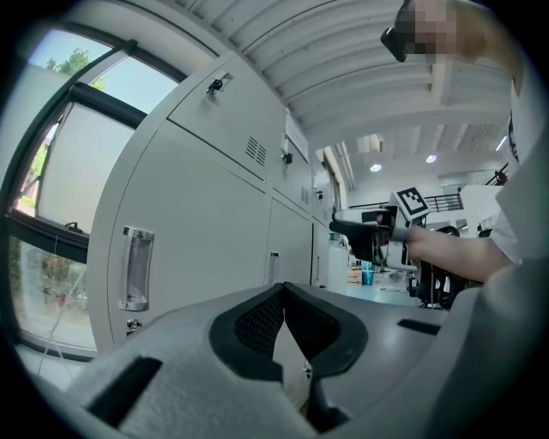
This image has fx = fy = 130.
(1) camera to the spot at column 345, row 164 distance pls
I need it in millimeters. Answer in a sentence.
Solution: From where the picture was taken, the spot at column 345, row 164 is about 4898mm away.
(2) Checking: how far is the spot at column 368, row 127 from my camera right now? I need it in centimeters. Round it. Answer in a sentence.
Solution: Seen from the camera, the spot at column 368, row 127 lies at a depth of 115cm.
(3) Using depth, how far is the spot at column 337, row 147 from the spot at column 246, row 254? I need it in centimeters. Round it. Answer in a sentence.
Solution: In the real scene, the spot at column 337, row 147 and the spot at column 246, row 254 are separated by 536cm, point to point.
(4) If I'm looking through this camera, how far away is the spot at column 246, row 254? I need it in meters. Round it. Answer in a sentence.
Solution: In camera coordinates, the spot at column 246, row 254 has a depth of 0.27m.
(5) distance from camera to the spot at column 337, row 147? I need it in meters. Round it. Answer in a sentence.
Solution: The spot at column 337, row 147 appears at a camera distance of 4.24m.
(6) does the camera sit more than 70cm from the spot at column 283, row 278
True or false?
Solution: false
